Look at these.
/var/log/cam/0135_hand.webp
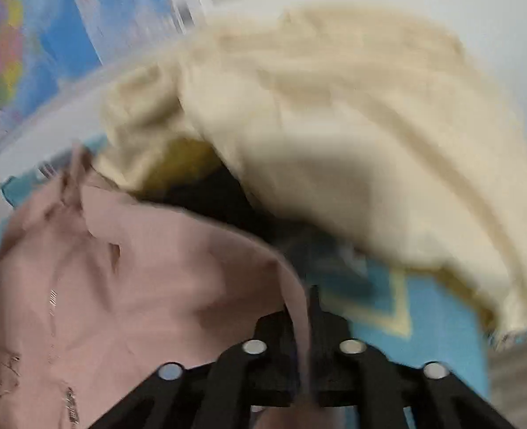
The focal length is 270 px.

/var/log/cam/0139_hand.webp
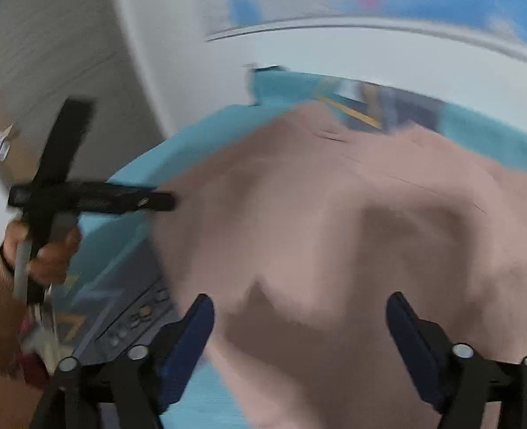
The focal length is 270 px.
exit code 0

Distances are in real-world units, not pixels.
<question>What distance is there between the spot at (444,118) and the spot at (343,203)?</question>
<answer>19.9 cm</answer>
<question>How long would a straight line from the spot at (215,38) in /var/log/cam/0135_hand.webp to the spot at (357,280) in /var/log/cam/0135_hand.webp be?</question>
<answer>roughly 26.0 cm</answer>
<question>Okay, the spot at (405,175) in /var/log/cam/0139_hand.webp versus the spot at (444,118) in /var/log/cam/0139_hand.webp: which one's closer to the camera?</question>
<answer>The spot at (405,175) in /var/log/cam/0139_hand.webp is in front.</answer>
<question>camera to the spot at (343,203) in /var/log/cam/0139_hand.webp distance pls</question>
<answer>Depth: 21.5 cm.</answer>
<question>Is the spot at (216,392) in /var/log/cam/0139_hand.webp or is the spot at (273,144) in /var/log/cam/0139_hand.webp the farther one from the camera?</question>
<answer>It's the spot at (273,144) in /var/log/cam/0139_hand.webp.</answer>
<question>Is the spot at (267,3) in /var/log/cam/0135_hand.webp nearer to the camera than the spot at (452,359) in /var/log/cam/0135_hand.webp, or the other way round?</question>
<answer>The spot at (452,359) in /var/log/cam/0135_hand.webp.</answer>
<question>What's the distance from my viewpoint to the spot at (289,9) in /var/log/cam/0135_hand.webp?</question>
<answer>I'd estimate 21.5 cm.</answer>
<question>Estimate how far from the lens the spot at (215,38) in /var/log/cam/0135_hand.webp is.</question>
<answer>22.9 cm from the camera.</answer>
